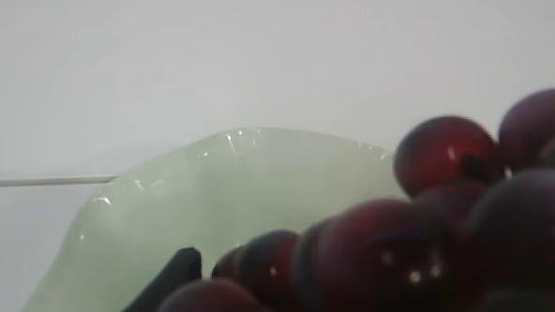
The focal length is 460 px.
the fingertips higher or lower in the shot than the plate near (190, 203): lower
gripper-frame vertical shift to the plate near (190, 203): 1.1 inches down
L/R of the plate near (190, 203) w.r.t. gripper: left
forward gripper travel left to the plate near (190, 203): 3.9 inches
